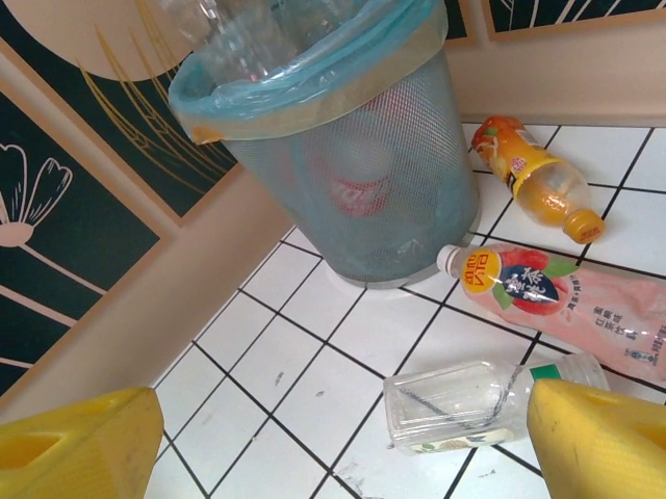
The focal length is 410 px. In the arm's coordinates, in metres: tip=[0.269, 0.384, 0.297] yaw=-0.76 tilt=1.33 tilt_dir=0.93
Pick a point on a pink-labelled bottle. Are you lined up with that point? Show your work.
Pink-labelled bottle: at (552, 296)
Spot straight below the gripper: below the image
Error right in the image: about 0.084 m
Error up in the image: about 0.175 m
Image right, in the arm's axes = (cos(yaw), sin(yaw)) = (cos(-0.76), sin(-0.76)) = (0.725, -0.689)
Image up, in the arm's axes = (-sin(yaw), cos(yaw)) = (0.689, 0.725)
Move = error right * image right + error up * image up = 0.084 * (0.725, -0.689) + 0.175 * (0.689, 0.725) = (0.181, 0.069) m
New position = tip + move = (0.269, 0.384) + (0.181, 0.069) = (0.450, 0.453) m
Length of the move = sqrt(0.181^2 + 0.069^2) = 0.194 m
Lined up (within 0.02 m)? 0.194 >= 0.02, so no
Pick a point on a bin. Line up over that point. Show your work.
Bin: at (364, 187)
Spot straight below the gripper: below the image
Error right in the image: about -0.027 m
Error up in the image: about 0.265 m
Image right, in the arm's axes = (cos(yaw), sin(yaw)) = (cos(-0.76), sin(-0.76)) = (0.725, -0.689)
Image up, in the arm's axes = (-sin(yaw), cos(yaw)) = (0.689, 0.725)
Move = error right * image right + error up * image up = -0.027 * (0.725, -0.689) + 0.265 * (0.689, 0.725) = (0.163, 0.211) m
New position = tip + move = (0.269, 0.384) + (0.163, 0.211) = (0.432, 0.595) m
Length of the move = sqrt(0.163^2 + 0.211^2) = 0.267 m
Lined up before moving (within 0.02 m)? 0.267 >= 0.02, so no
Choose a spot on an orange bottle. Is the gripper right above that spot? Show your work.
Orange bottle: at (536, 177)
Spot straight below the gripper: below the image
Error right in the image: about 0.125 m
Error up in the image: about 0.320 m
Image right, in the arm's axes = (cos(yaw), sin(yaw)) = (cos(-0.76), sin(-0.76)) = (0.725, -0.689)
Image up, in the arm's axes = (-sin(yaw), cos(yaw)) = (0.689, 0.725)
Move = error right * image right + error up * image up = 0.125 * (0.725, -0.689) + 0.320 * (0.689, 0.725) = (0.311, 0.146) m
New position = tip + move = (0.269, 0.384) + (0.311, 0.146) = (0.580, 0.530) m
Length of the move = sqrt(0.311^2 + 0.146^2) = 0.344 m
Lined up (within 0.02 m)? 0.344 >= 0.02, so no
